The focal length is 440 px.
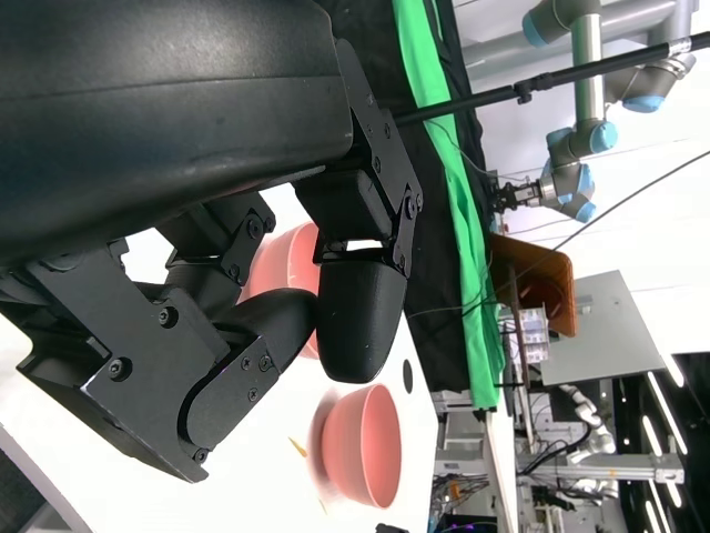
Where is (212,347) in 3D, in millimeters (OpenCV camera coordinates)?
(-31, 17, 91)

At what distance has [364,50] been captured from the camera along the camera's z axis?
0.842 metres

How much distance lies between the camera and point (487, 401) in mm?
1132

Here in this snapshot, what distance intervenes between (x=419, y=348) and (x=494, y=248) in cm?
44.4

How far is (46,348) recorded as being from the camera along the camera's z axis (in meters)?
0.074

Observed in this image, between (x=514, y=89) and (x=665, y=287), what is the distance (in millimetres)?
1881

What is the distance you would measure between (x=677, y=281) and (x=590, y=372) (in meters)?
1.084

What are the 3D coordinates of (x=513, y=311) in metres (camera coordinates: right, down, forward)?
(0.374, 0.111, 1.081)

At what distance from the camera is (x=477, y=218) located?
1159 millimetres

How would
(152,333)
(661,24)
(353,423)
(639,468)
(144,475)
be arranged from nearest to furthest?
(152,333) < (144,475) < (353,423) < (661,24) < (639,468)

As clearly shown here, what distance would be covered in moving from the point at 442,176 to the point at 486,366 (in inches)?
19.28

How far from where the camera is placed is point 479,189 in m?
1.330

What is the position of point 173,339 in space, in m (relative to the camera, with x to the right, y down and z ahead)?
(-0.035, 0.014, 0.082)

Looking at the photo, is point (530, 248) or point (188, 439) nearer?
point (188, 439)

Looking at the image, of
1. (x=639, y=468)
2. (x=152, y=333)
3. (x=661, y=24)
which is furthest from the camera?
(x=639, y=468)

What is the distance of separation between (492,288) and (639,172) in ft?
4.168

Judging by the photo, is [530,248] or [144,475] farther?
[530,248]

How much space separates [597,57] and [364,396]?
1460mm

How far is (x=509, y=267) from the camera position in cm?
127.6

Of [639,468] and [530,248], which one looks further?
[639,468]

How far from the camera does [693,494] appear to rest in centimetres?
322.0

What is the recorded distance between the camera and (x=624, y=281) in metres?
1.695

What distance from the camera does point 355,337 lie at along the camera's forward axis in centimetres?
12.9
